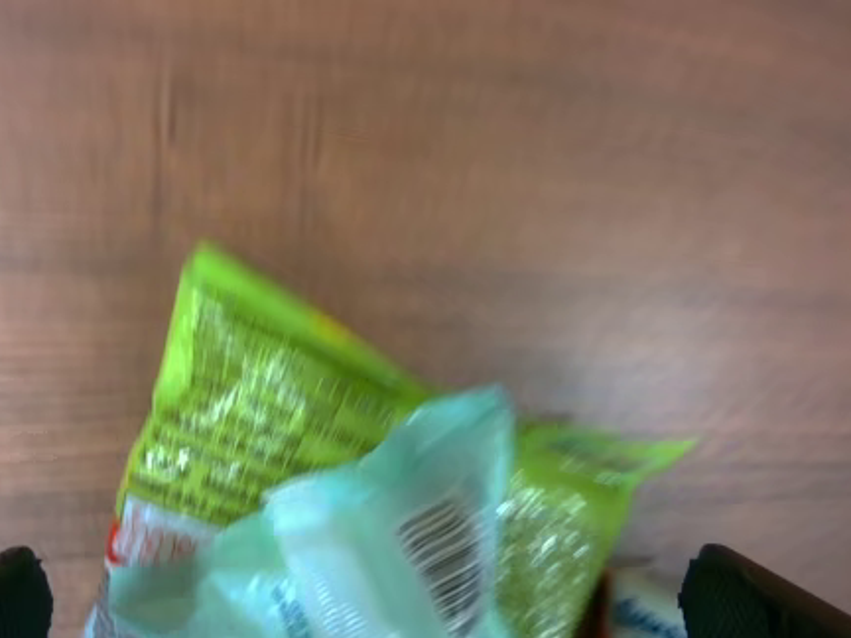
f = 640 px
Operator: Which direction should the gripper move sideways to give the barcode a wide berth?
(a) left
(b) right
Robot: (a) left
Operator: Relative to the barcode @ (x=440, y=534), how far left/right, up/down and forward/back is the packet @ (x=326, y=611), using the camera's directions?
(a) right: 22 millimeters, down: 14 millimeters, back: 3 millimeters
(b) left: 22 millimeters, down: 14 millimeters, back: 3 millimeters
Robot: (b) left: 22 millimeters, down: 14 millimeters, back: 3 millimeters
